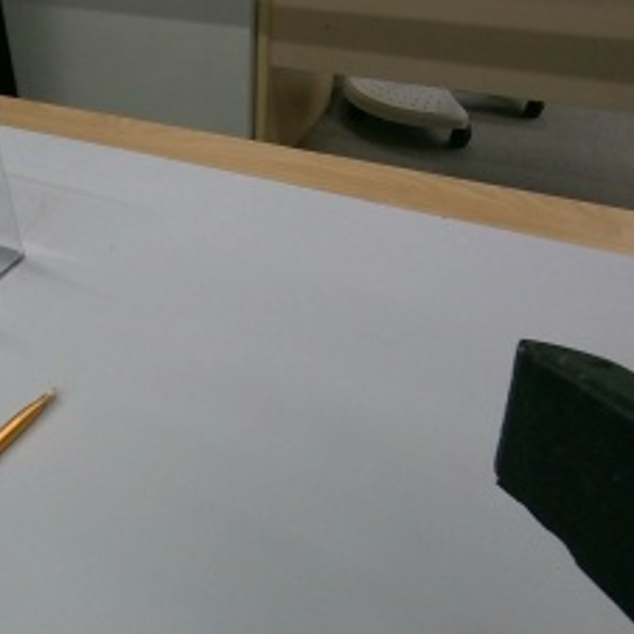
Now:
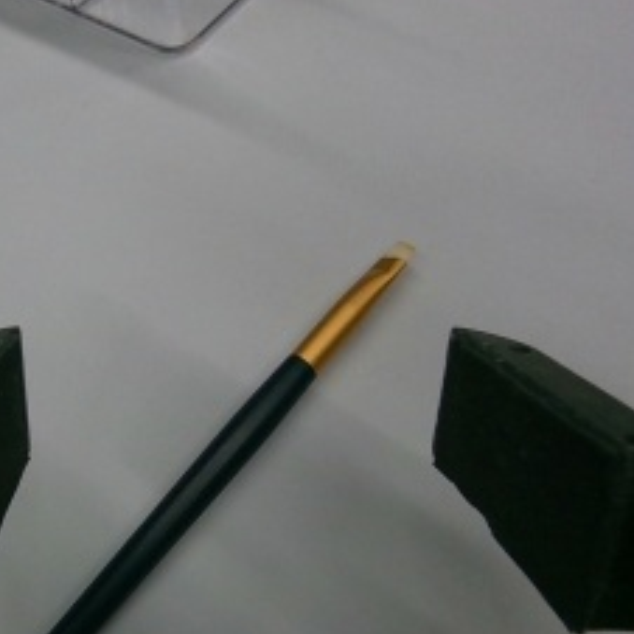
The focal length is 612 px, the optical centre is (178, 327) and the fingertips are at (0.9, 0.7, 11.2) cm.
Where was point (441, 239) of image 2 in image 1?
[83, 385]
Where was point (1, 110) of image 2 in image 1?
out of view
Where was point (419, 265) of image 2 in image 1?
[63, 397]
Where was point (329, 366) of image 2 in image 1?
[8, 449]
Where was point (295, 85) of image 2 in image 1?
[23, 317]
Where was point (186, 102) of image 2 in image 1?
out of view
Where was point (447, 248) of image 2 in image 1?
[79, 388]
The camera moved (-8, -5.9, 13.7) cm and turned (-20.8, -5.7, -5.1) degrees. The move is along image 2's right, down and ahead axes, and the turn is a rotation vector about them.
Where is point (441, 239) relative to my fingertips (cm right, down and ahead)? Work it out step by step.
Same point in image 1: (83, 385)
Lens distortion: small
Without the rotation = (83, 385) rotated by (20.8, 5.7, 5.1) degrees = (148, 153)
Parallax in x = 148 - 441 = -293 px
Pixels from centre = 148 - 178 = -30 px
Depth = (focal length × move right - pixels from centre × move ahead) / parallax = (612 × (-8) - (-30) × 13.7) / (-293) = (-4896 - (-411)) / (-293) = -4485 / (-293) = 15.3 cm
Right of the camera = (x - centre x) × depth / focal length = (441 - 178) × 15.3 / 612 = 6.6 cm
Down from the camera = (y - centre y) × depth / focal length = (239 - 327) × 15.3 / 612 = -2.2 cm
Offset = (right, down, depth) - fingertips = (6.6, -2.2, 15.3) - (0.9, 0.7, 11.2) = (5.7, -2.9, 4.1) cm
Between the fingers? no
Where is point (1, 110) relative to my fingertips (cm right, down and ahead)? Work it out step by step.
Same point in image 1: out of view, so can't triangulate
Estimated depth ≈ 18.0 cm
Right of the camera = (x - centre x) × depth / focal length = (1 - 178) × 18.0 / 612 = -5.2 cm
Down from the camera = (y - centre y) × depth / focal length = (110 - 327) × 18.0 / 612 = -6.4 cm
Offset = (right, down, depth) - fingertips = (-5.2, -6.4, 18.0) - (0.9, 0.7, 11.2) = (-6.1, -7.1, 6.8) cm
Between the fingers? no
